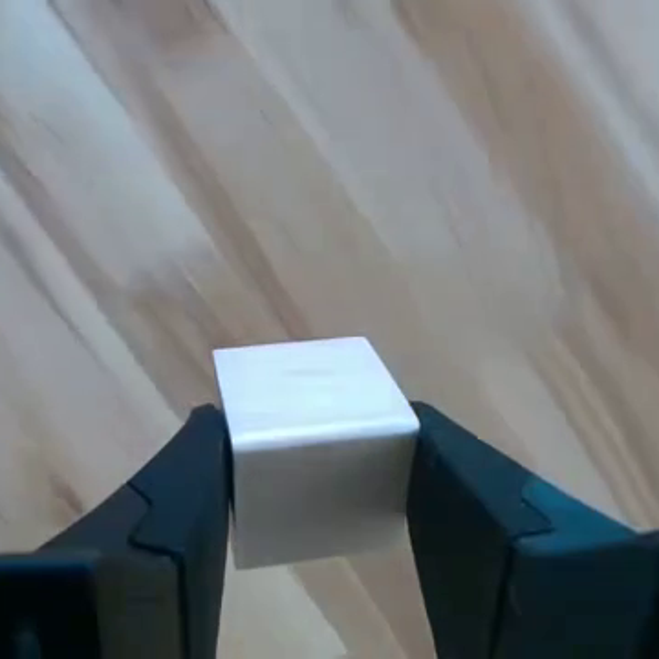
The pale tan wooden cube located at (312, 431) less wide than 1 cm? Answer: nope
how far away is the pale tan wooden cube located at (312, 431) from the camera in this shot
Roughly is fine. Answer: about 9 cm
